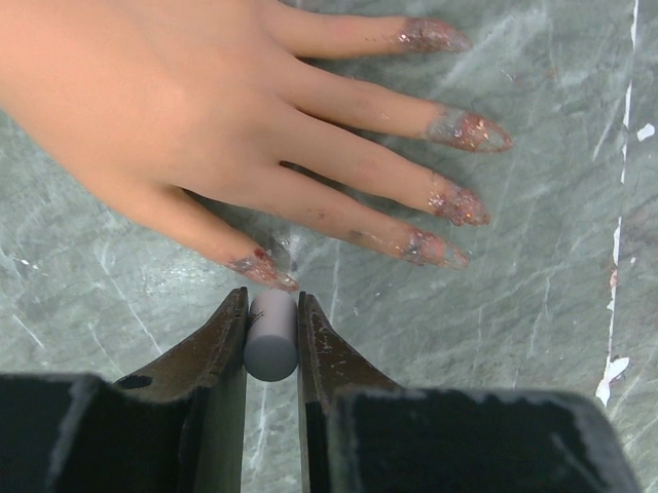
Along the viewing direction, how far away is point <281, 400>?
Approx. 223 mm
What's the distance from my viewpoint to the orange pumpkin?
The camera can't see the orange pumpkin from here.
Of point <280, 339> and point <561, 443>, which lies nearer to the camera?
Point <561, 443>
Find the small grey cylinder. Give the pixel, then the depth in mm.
<271, 339>, 117 mm
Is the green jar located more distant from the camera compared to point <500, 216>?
No green jar in view, so I can't say.
